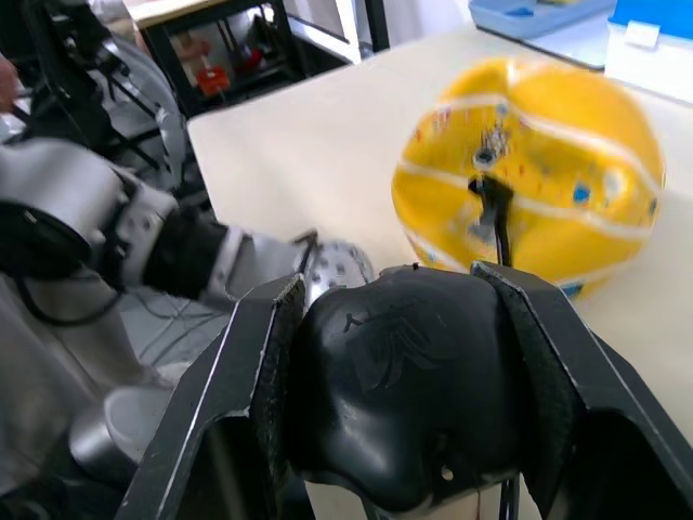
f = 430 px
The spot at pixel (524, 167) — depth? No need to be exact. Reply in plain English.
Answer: 28 centimeters.
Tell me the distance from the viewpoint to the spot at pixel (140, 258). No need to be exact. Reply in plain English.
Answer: Estimated at 25 centimeters.
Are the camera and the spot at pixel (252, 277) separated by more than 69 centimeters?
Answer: nope
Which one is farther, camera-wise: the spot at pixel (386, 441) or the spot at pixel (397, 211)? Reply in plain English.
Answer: The spot at pixel (397, 211) is the more distant one.
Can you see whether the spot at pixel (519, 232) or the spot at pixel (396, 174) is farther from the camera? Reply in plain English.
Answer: the spot at pixel (396, 174)
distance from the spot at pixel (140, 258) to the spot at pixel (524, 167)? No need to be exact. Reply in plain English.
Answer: The distance is about 25 centimeters.
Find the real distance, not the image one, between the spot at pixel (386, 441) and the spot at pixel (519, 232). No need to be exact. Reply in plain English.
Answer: About 24 centimeters, straight-line.
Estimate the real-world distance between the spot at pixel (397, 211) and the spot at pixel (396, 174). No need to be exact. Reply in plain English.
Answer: 3 centimeters
